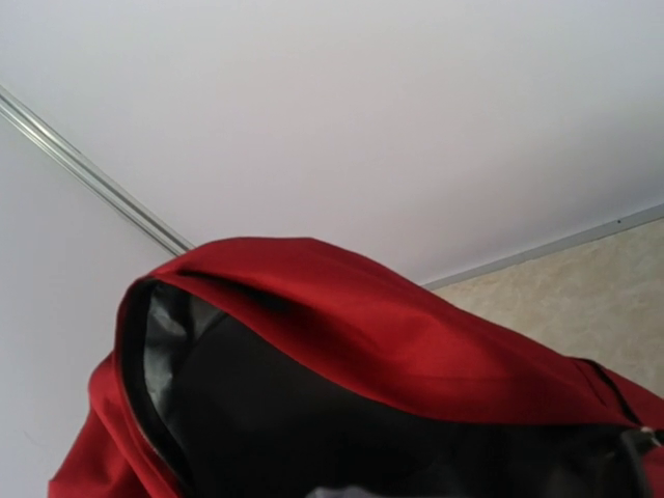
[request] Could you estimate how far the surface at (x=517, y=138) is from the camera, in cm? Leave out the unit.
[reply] 54.7
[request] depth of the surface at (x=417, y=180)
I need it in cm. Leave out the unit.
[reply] 64.4
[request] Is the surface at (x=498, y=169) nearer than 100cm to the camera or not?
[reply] Yep.
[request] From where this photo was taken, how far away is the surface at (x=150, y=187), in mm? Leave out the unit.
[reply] 864
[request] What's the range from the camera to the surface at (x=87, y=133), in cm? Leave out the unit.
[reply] 81.5
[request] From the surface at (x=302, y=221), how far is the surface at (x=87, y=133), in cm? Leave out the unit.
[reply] 38.7
